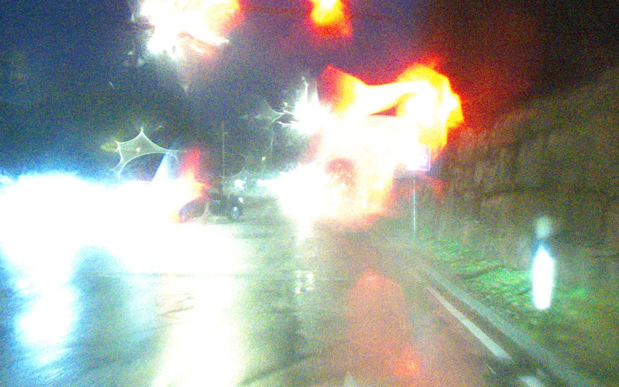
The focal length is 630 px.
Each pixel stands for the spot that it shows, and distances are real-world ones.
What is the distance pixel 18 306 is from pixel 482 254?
7294 millimetres

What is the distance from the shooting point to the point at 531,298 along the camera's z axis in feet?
23.7

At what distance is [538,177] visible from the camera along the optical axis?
9.02 metres

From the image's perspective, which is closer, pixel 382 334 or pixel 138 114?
pixel 382 334

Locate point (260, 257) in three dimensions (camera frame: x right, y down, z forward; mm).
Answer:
(-982, 1223, 12606)

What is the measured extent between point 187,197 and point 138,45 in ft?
21.3

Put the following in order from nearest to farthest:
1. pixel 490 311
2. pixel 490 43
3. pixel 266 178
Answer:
pixel 490 311 → pixel 490 43 → pixel 266 178

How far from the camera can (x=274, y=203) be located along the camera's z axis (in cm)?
7728

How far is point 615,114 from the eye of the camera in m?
6.65

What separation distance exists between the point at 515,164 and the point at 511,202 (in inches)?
22.5

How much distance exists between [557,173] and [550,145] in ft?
1.54

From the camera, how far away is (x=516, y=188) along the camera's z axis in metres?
9.92

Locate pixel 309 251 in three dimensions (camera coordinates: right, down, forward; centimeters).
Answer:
(0, 125, 1436)

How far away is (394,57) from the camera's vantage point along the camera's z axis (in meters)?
16.1

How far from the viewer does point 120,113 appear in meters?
25.5

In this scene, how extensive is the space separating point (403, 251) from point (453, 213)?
5.34 ft

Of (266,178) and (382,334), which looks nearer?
(382,334)

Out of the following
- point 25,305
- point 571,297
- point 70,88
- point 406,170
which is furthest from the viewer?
point 70,88

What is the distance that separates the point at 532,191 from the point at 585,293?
236 cm

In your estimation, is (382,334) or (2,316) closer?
(382,334)

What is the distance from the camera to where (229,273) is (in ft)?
34.9

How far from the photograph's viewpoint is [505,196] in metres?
10.6

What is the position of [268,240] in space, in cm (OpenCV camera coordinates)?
(-107, 119, 1665)
